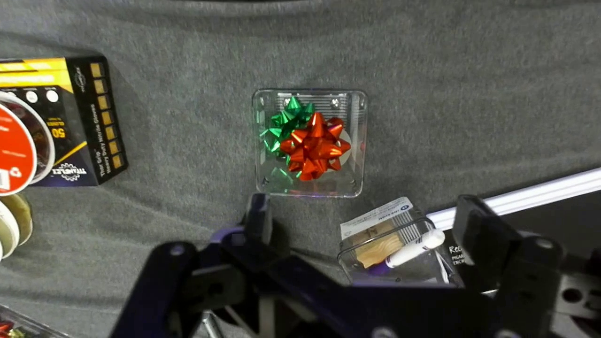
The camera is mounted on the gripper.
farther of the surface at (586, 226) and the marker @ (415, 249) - the surface at (586, 226)
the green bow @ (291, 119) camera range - 0.360 m
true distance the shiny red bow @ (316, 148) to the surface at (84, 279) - 0.394 m
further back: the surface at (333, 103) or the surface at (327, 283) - the surface at (333, 103)
